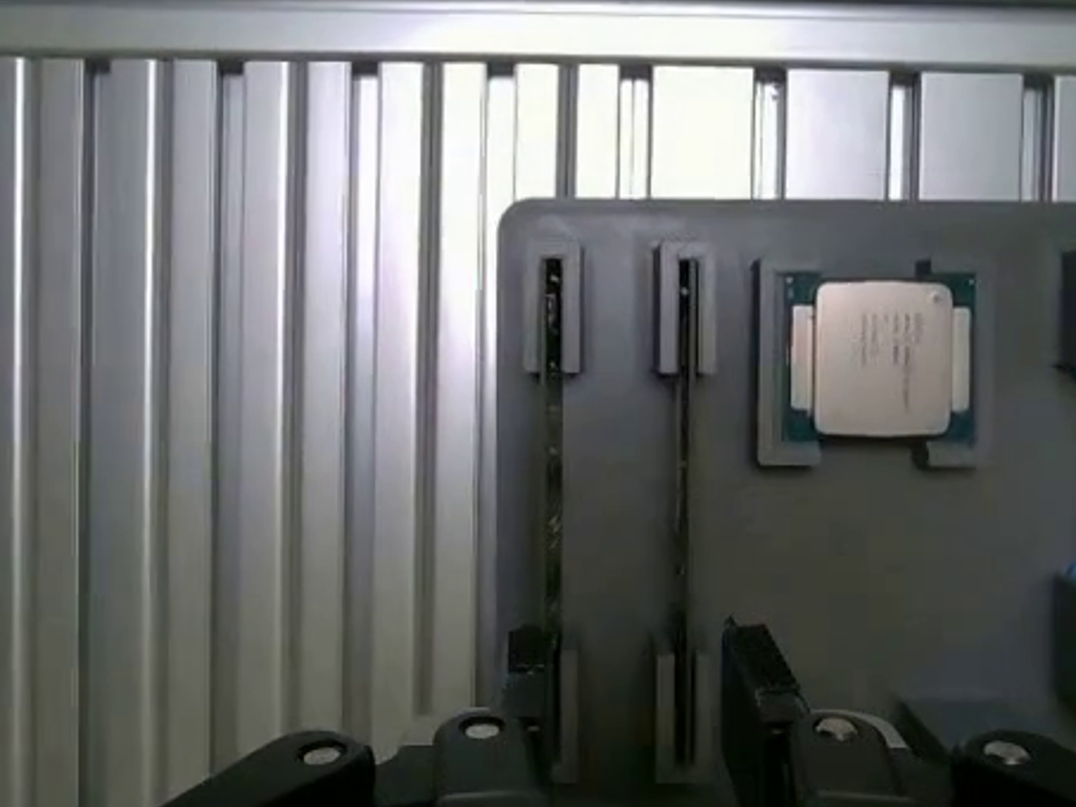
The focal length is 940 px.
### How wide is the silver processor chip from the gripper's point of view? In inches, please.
1.5 inches.

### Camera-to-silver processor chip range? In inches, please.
10.0 inches.

